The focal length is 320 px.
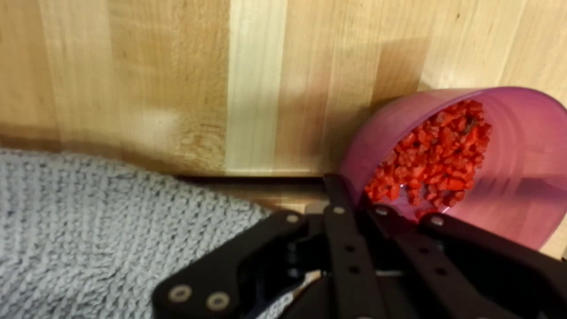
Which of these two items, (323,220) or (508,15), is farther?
(508,15)

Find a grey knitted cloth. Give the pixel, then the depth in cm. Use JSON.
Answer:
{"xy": [88, 239], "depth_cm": 16.9}

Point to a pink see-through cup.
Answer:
[518, 146]

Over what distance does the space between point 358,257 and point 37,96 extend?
0.160 metres

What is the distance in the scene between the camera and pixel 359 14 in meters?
0.165

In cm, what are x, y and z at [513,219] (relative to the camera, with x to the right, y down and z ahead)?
(14.2, 3.7, 20.1)

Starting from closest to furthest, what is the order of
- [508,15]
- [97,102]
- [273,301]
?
1. [273,301]
2. [97,102]
3. [508,15]

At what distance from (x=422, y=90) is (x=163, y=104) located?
0.142 meters

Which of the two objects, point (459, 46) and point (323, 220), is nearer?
point (323, 220)

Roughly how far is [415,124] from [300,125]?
0.062 m

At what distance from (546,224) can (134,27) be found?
0.804ft

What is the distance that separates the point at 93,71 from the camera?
0.501ft

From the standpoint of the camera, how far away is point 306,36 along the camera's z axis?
0.164m

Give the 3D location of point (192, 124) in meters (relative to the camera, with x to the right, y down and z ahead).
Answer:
(-0.048, -0.018, 0.169)

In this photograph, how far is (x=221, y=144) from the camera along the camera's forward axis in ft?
0.574

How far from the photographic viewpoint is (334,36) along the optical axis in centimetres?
16.6

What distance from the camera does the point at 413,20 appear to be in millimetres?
171

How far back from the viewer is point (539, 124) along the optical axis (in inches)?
6.71

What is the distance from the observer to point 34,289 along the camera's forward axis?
0.166m
